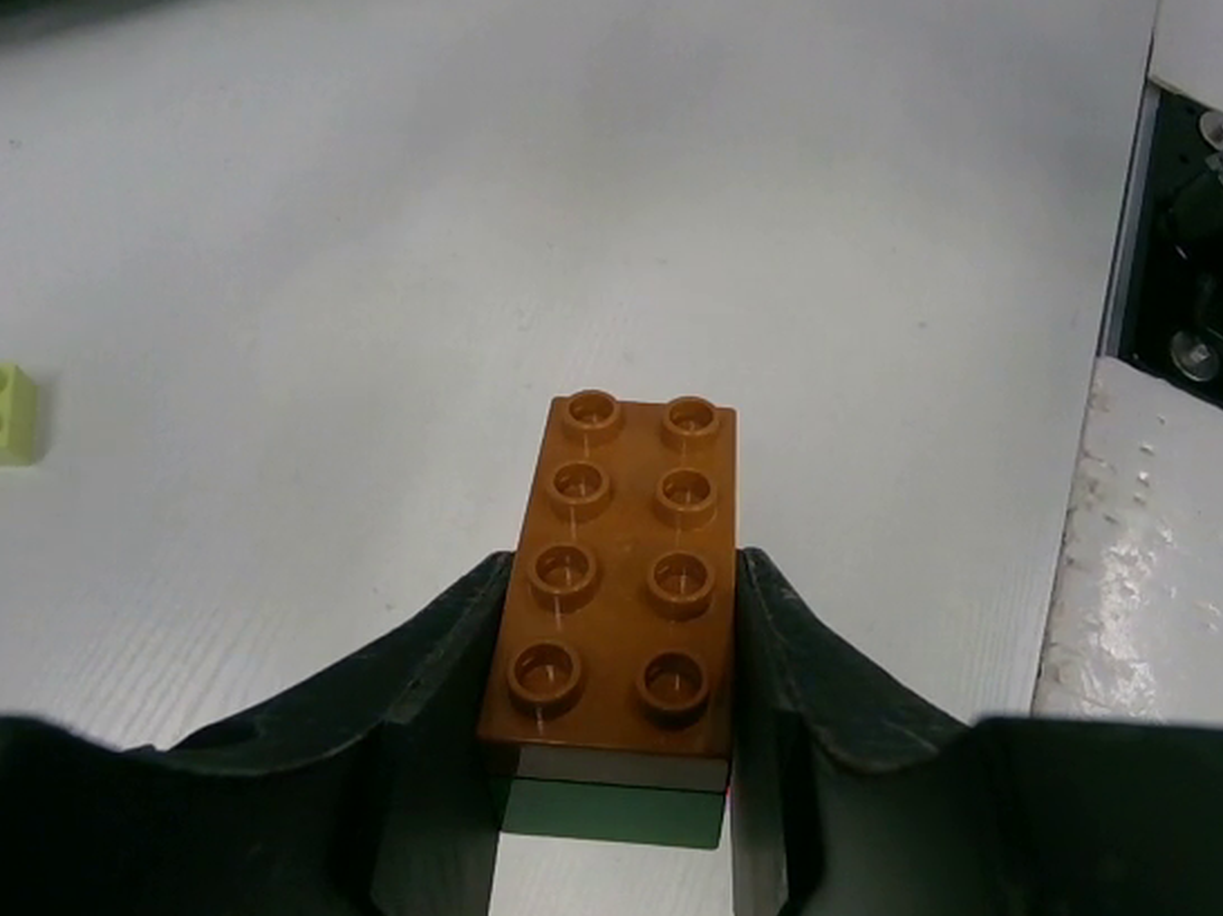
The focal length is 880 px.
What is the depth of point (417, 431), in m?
0.347
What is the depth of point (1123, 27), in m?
0.533
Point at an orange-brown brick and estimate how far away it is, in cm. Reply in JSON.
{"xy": [612, 675], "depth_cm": 10.9}
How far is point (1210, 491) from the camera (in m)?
0.429
